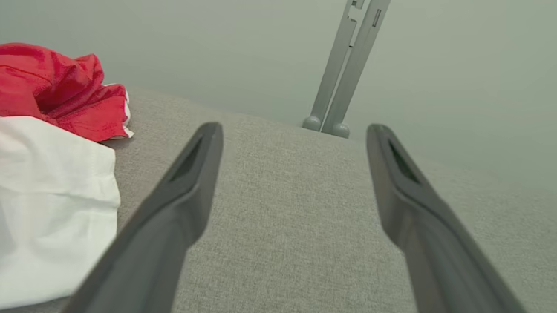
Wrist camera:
**How much farther into the scene does point (67, 44) lie than point (22, 131)?
[1] 159.7 centimeters
[2] 89.2 centimeters
[3] 49.8 centimeters**
[3]

**If I'm looking through this camera, how far away is point (353, 73)?
[1] 75.0 centimeters
[2] 37.6 centimeters
[3] 53.1 centimeters**
[1]

**Could you estimate how far point (244, 147) is from the camera?
[1] 40.3 centimeters
[2] 25.5 centimeters
[3] 10.2 centimeters
[4] 16.2 centimeters**
[1]

**I want to know how far point (200, 20) is from the camera.
[1] 142.5 centimeters
[2] 16.8 centimeters
[3] 34.3 centimeters
[4] 69.9 centimeters**
[4]

**how far is point (244, 147) from point (526, 24) in real life
[1] 41.5 centimeters
[2] 64.0 centimeters**
[2]

